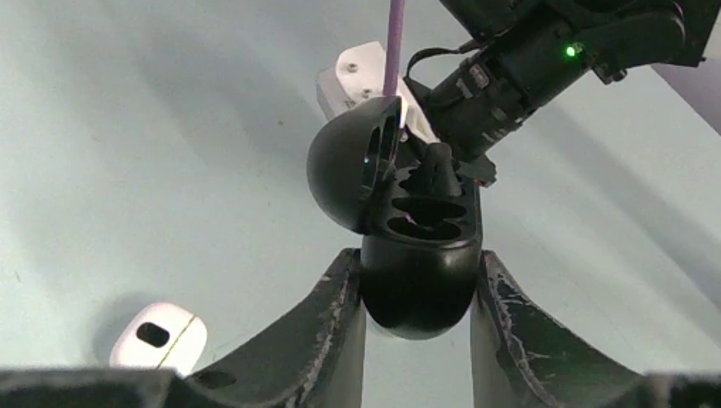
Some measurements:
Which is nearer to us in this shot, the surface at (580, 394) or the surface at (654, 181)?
the surface at (580, 394)
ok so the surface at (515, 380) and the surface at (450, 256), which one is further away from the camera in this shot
the surface at (450, 256)
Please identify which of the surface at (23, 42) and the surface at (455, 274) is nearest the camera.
the surface at (455, 274)
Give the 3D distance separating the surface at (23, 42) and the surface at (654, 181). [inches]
approx. 25.3 inches
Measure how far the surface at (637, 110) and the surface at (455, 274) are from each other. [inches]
approx. 29.3 inches
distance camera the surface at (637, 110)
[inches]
approx. 30.0 inches
